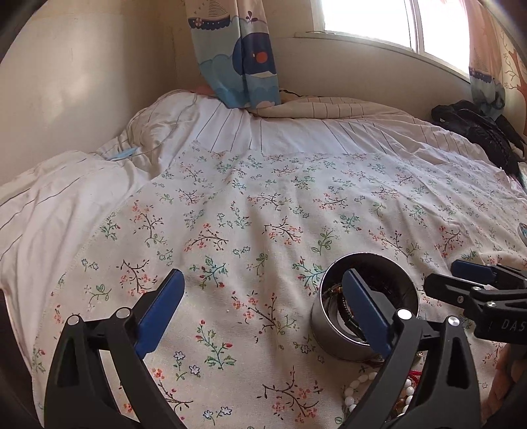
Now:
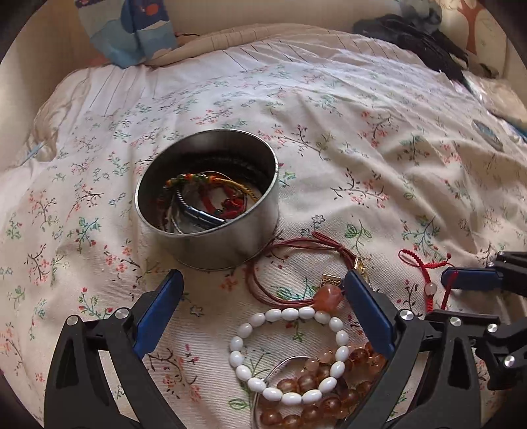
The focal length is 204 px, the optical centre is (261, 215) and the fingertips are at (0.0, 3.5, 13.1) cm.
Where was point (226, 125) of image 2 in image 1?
[343, 216]
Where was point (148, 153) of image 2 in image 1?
[277, 220]
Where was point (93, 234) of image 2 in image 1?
[222, 277]
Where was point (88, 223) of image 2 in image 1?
[217, 265]
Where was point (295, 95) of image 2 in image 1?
[395, 201]
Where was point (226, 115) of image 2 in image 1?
[342, 206]
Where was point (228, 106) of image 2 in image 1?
[342, 196]
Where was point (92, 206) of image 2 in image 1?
[219, 250]
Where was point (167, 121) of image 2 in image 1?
[288, 191]
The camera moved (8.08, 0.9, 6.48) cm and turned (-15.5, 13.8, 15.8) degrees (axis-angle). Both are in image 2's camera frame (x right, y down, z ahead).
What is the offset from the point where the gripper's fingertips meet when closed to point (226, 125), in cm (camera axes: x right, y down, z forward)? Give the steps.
Same point in image 1: (343, 216)
Lens distortion: too large to triangulate
Depth by eye ≈ 23.1 cm
Right of the camera ≈ -4.4 cm
Down from the camera ≈ -10.9 cm
From the fingertips = (right, down, depth) - fingertips = (-4.4, -10.9, 23.1) - (0.0, 3.5, 13.1) = (-4.4, -14.4, 10.0) cm
If I closed now, would that point be between the fingertips? no
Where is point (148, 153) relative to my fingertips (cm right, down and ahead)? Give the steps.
Same point in image 1: (277, 220)
Lens distortion: too large to triangulate
Depth by eye ≈ 21.0 cm
Right of the camera ≈ -13.6 cm
Down from the camera ≈ -7.4 cm
From the fingertips = (right, down, depth) - fingertips = (-13.6, -7.4, 21.0) - (0.0, 3.5, 13.1) = (-13.6, -10.9, 7.9) cm
If I closed now, would that point be between the fingertips? no
